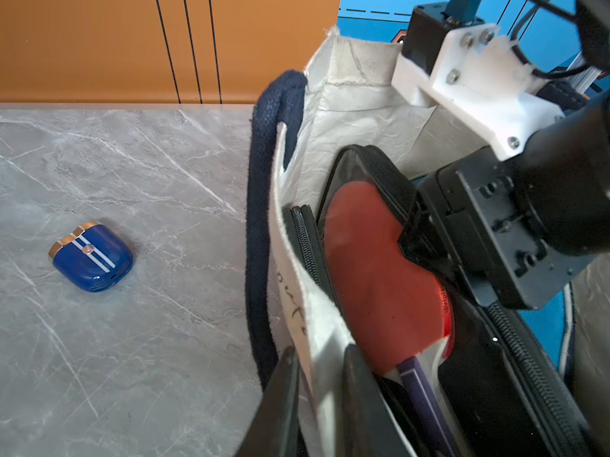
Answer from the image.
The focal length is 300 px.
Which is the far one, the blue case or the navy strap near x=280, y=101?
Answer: blue case
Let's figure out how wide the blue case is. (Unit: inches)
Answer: 2.7
